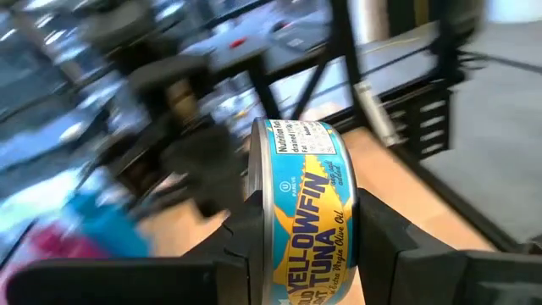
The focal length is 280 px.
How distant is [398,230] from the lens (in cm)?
7.1

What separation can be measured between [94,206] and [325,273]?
1.803 ft

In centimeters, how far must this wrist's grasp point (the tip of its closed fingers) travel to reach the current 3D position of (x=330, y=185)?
2.2

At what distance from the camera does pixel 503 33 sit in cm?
278.7

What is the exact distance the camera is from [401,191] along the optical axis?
501 mm

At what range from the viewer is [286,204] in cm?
8.7

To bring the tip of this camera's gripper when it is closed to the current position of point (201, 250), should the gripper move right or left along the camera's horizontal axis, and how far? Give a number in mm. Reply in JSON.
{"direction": "left", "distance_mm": 26}

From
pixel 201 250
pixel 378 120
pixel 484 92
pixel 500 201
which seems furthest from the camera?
pixel 484 92

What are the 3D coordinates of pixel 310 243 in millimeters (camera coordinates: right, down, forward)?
(12, 28, 87)

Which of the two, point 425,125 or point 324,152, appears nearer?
point 324,152

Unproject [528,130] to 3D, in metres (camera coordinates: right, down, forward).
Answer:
(1.610, -0.160, 1.711)

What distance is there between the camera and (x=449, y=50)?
0.681 m

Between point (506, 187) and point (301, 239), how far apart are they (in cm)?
184.5

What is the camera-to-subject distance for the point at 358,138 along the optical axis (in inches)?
26.46

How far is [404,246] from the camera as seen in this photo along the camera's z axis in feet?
0.208

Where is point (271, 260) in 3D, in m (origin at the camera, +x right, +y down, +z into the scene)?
(-0.001, 0.033, 0.086)

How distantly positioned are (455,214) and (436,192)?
2.08 inches

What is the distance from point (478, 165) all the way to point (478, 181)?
0.143 m

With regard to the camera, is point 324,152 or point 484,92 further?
point 484,92

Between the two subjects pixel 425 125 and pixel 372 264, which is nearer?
pixel 372 264

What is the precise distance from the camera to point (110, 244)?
1.716 ft

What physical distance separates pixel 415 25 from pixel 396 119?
11.612 ft

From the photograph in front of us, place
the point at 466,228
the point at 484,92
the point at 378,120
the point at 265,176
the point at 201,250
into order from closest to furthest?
1. the point at 201,250
2. the point at 265,176
3. the point at 466,228
4. the point at 378,120
5. the point at 484,92

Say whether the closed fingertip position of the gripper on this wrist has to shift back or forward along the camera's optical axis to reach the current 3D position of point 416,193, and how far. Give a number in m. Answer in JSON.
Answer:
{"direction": "forward", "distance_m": 0.376}

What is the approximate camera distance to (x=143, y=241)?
1.907 ft

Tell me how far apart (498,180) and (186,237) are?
169.5 centimetres

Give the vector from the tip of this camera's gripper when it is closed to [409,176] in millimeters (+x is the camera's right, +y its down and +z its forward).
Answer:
(251, 20, 415)
